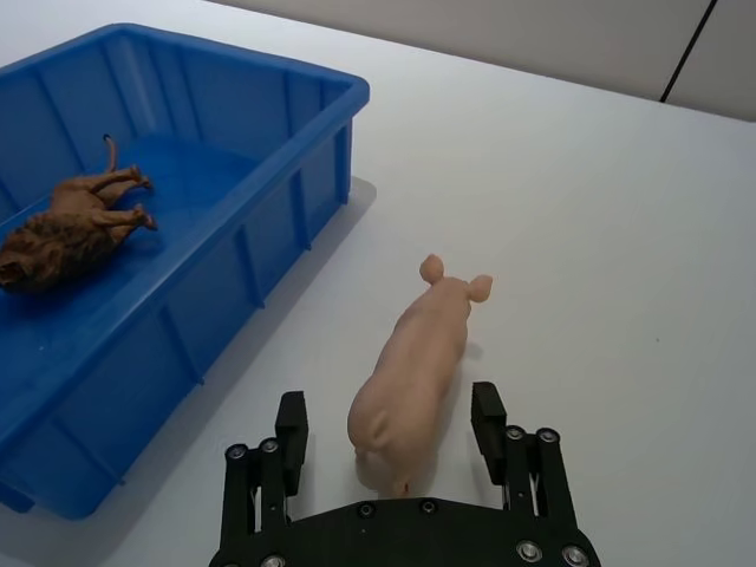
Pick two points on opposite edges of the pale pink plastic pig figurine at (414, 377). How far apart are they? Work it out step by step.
True size ≈ 2.7 cm
Edge pixels: (376, 364), (450, 389)
Size in the image = √((450 − 376)² + (389 − 364)²) = 78 px
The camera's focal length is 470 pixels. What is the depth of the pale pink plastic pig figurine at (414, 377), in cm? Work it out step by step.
Distance = focal length × true size ÷ size in the image = 470 × 2.7 ÷ 78 = 16.3 cm
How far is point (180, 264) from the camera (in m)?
0.154
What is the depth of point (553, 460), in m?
0.139
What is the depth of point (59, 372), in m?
0.126
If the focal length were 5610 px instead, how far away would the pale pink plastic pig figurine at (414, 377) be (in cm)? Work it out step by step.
Distance = focal length × true size ÷ size in the image = 5610 × 2.7 ÷ 78 = 194.2 cm
